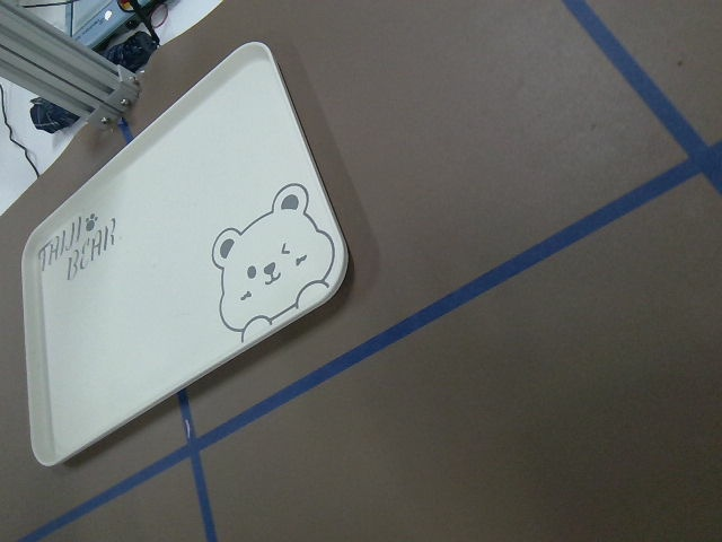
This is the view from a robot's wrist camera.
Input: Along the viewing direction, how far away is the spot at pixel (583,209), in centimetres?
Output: approximately 31.1 centimetres
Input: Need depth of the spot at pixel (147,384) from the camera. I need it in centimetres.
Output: approximately 42.7 centimetres
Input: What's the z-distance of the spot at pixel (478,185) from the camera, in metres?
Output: approximately 0.345 metres
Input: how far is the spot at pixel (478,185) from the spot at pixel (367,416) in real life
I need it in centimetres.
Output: approximately 16.8 centimetres
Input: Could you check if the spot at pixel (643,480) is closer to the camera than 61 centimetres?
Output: yes
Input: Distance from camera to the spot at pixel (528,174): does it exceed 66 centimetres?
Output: no
